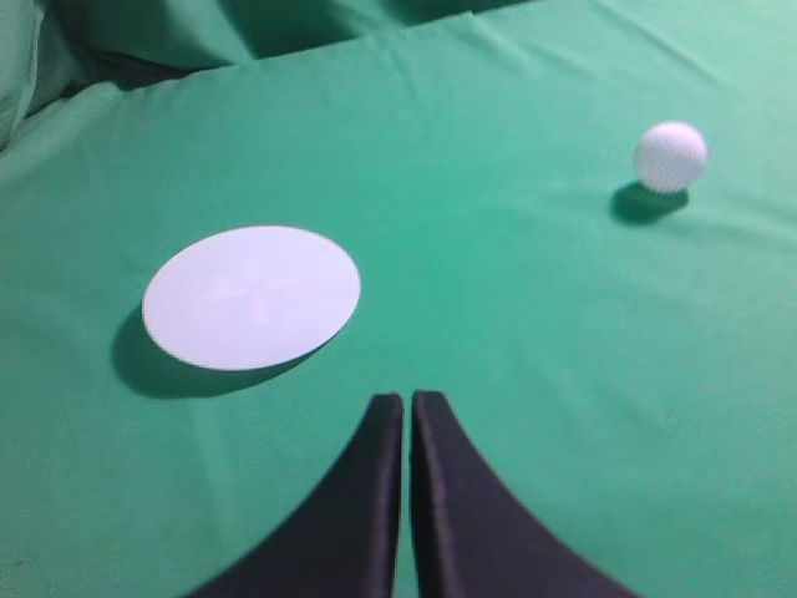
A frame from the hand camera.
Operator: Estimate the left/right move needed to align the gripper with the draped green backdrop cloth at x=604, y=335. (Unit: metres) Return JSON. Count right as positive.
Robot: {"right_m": 0.097}
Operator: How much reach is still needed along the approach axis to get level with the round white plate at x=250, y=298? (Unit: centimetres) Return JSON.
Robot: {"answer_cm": 21.7}
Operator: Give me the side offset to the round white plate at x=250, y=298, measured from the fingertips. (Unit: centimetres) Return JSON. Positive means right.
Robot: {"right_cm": -8.7}
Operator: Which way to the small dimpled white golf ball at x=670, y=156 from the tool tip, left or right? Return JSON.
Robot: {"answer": "right"}
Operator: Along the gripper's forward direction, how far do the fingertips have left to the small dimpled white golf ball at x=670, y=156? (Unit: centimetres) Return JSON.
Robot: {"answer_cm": 25.9}
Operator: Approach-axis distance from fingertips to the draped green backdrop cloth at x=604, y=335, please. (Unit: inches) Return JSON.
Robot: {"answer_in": 6.6}
